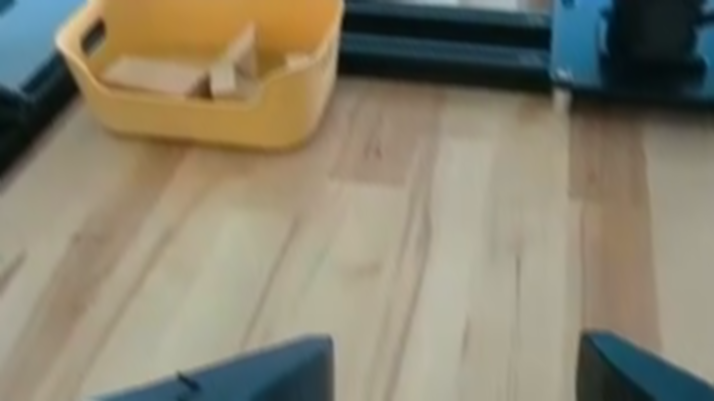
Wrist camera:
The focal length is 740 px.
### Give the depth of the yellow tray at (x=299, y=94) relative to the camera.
around 414 millimeters

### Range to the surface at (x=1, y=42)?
around 2259 millimeters

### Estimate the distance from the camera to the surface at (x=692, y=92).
around 432 millimeters

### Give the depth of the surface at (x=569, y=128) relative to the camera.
around 447 millimeters

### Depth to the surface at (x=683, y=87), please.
around 436 millimeters

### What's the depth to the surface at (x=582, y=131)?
around 444 millimeters

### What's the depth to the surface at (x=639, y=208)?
around 388 millimeters

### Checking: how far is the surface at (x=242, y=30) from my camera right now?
around 479 millimeters

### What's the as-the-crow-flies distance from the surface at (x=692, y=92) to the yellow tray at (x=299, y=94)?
around 230 millimeters

